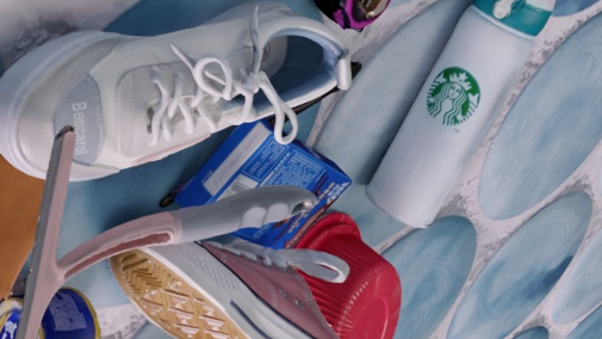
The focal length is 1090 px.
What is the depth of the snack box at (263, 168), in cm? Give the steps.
Opposite edges: (163, 205), (350, 179)
Actual span across the line of sight ≈ 14.4 cm
Span in the image = √((350 − 163)² + (205 − 179)²) = 189 px
Distance = focal length × actual span ÷ span in the image = 1090 × 14.4 ÷ 189 = 83.0 cm
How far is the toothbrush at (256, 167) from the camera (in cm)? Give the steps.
Opposite edges: (160, 204), (352, 181)
Actual span across the line of sight ≈ 14.3 cm
Span in the image = √((352 − 160)² + (204 − 181)²) = 193 px
Distance = focal length × actual span ÷ span in the image = 1090 × 14.3 ÷ 193 = 80.8 cm
